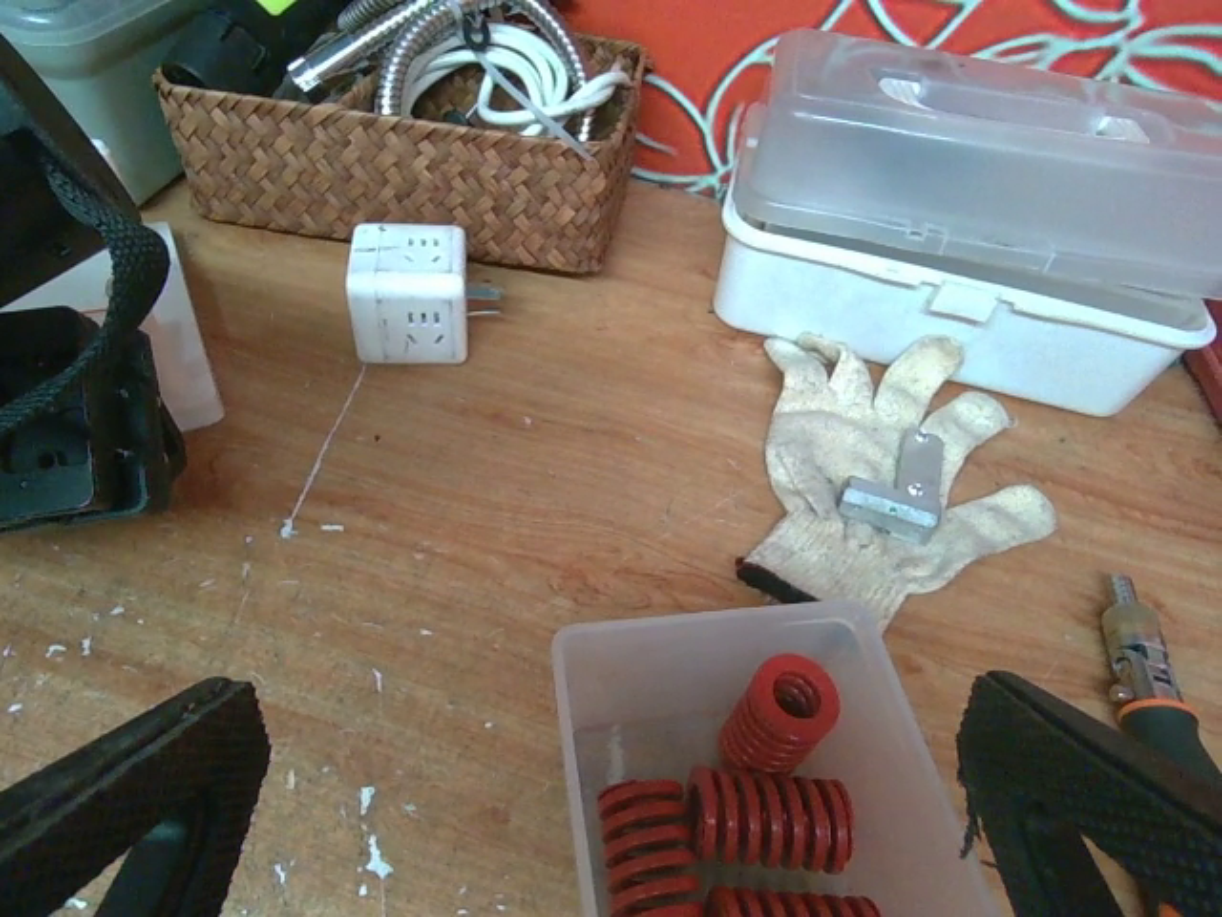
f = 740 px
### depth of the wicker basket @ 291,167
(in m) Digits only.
0.420

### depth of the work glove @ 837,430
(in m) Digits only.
0.398

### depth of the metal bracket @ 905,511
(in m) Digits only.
0.347

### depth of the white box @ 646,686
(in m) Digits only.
0.266

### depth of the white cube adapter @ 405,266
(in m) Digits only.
0.365

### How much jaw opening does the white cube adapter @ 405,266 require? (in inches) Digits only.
2.2

